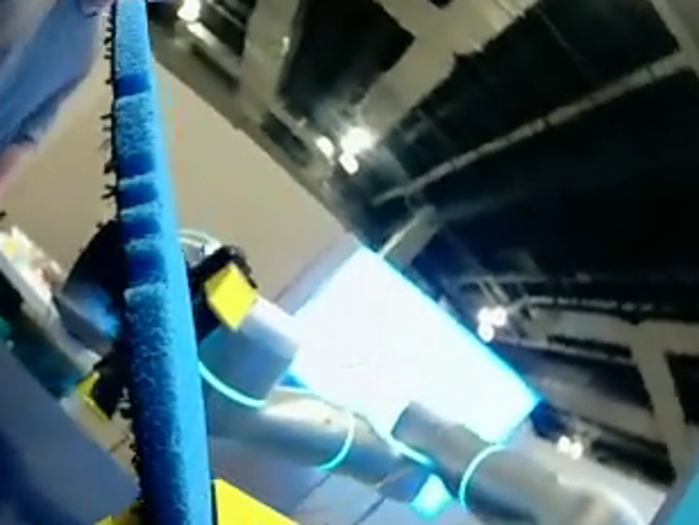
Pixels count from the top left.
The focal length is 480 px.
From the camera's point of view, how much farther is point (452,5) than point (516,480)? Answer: around 3.22 m
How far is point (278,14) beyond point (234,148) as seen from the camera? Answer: around 2.51 m
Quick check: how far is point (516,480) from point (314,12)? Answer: around 5.10 m
